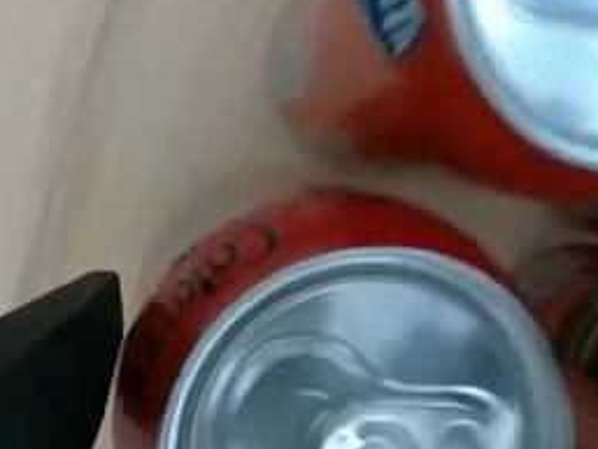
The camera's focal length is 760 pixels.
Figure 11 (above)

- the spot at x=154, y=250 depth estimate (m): 0.21
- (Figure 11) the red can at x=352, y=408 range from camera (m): 0.09
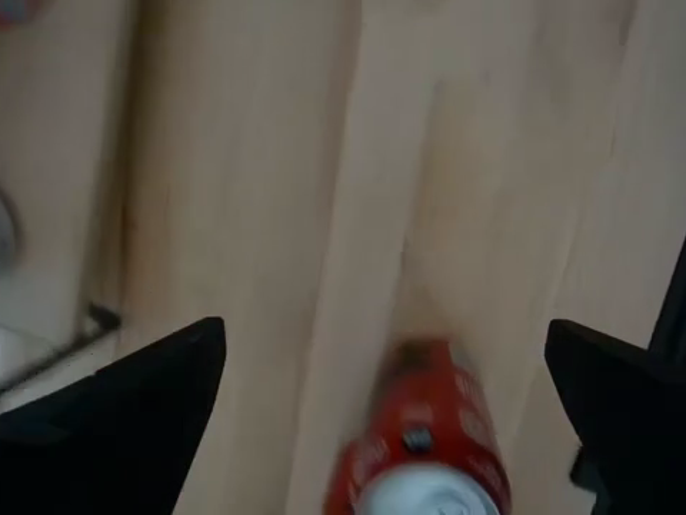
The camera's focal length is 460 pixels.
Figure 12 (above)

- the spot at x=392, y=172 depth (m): 0.27
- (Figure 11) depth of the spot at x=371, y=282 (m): 0.09
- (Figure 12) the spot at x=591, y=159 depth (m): 0.25
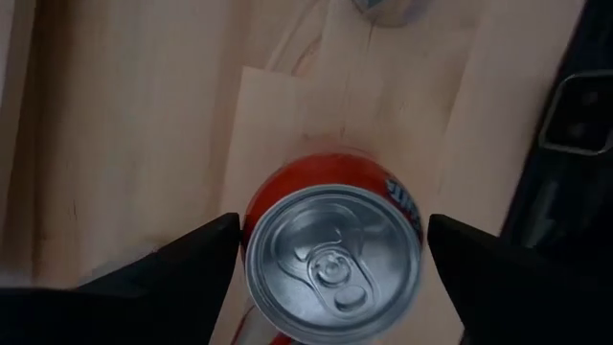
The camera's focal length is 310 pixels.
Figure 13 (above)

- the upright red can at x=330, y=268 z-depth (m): 0.10
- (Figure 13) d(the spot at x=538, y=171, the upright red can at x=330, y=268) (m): 0.18
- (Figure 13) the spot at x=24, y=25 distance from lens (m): 0.17
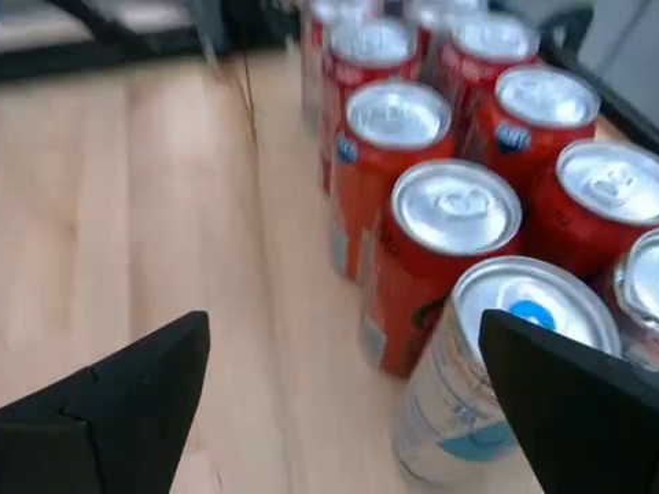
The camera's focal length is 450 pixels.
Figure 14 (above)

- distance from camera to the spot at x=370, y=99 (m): 0.24
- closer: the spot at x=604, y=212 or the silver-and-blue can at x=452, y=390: silver-and-blue can at x=452, y=390
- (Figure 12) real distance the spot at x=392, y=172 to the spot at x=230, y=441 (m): 0.22
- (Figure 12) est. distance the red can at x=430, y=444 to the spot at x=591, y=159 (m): 0.18
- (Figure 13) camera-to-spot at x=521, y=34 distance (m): 0.19
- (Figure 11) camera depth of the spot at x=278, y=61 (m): 0.21
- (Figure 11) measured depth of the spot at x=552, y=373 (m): 0.10
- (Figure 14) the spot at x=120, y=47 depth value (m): 0.55
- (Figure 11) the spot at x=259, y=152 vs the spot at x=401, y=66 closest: spot at x=401, y=66
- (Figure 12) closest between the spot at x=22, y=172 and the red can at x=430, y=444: red can at x=430, y=444
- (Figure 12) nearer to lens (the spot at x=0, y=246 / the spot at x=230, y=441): spot at x=0, y=246
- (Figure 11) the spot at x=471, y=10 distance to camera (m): 0.10
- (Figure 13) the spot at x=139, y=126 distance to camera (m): 0.21
